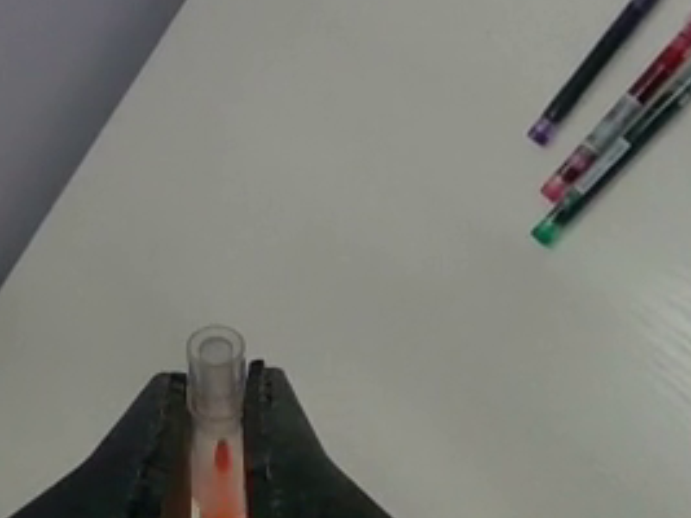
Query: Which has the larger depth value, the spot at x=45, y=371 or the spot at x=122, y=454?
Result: The spot at x=45, y=371.
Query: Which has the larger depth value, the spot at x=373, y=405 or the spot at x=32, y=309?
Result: The spot at x=32, y=309.
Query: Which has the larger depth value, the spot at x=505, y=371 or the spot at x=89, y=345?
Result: The spot at x=89, y=345.
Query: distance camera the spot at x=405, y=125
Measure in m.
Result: Around 0.557 meters.
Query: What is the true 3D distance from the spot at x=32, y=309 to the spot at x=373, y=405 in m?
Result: Around 0.333 meters.
